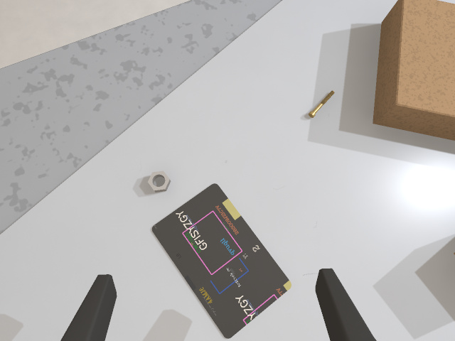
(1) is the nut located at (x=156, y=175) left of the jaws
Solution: yes
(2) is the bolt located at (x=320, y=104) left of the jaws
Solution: no
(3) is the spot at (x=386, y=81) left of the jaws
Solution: no
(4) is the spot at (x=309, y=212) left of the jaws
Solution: no
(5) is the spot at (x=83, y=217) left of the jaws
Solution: yes
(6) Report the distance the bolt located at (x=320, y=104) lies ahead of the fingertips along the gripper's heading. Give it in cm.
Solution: roughly 13.5 cm
